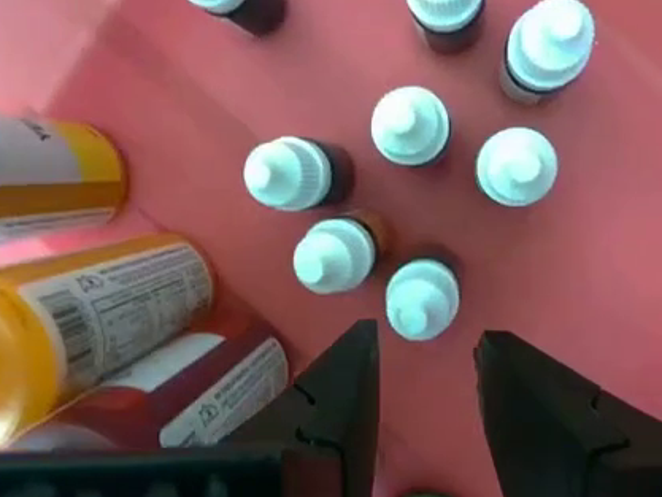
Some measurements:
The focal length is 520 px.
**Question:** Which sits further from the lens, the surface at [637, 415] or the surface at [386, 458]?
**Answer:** Between the surface at [386, 458] and the surface at [637, 415], the more distant from the lens is the surface at [386, 458].

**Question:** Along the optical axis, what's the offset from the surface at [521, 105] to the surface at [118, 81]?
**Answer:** The extra depth of the surface at [118, 81] over the surface at [521, 105] is 3.0 cm.

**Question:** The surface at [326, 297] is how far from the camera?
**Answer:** In this image, the depth of the surface at [326, 297] is roughly 16.2 cm.

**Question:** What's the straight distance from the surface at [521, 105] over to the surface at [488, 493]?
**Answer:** The surface at [521, 105] and the surface at [488, 493] are 12.2 cm apart.

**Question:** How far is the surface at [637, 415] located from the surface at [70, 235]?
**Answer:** The actual distance between the surface at [637, 415] and the surface at [70, 235] is close to 17.1 cm.

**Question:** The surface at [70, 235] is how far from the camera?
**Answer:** Along the camera's viewing axis, the surface at [70, 235] is 17.7 cm out.

